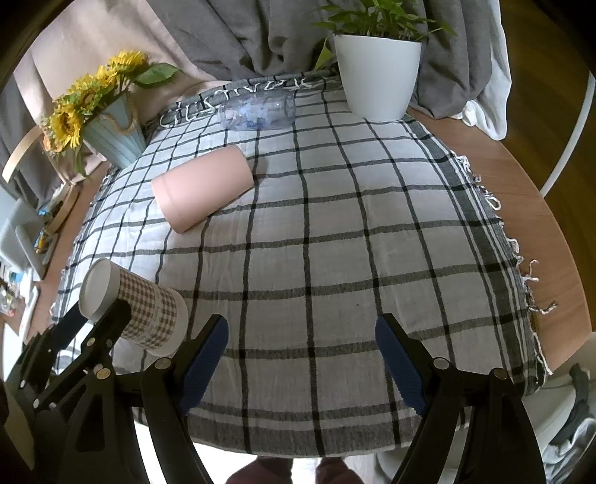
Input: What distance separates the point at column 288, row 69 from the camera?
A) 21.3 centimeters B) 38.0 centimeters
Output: B) 38.0 centimeters
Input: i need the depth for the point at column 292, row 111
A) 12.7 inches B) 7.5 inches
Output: A) 12.7 inches
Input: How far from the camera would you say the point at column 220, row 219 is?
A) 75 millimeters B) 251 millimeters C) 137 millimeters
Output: B) 251 millimeters
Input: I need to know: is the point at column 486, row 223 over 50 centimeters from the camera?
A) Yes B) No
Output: B) No
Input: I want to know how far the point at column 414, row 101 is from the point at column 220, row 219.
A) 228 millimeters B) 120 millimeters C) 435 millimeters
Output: C) 435 millimeters
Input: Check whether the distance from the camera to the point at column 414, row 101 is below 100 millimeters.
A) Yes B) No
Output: B) No
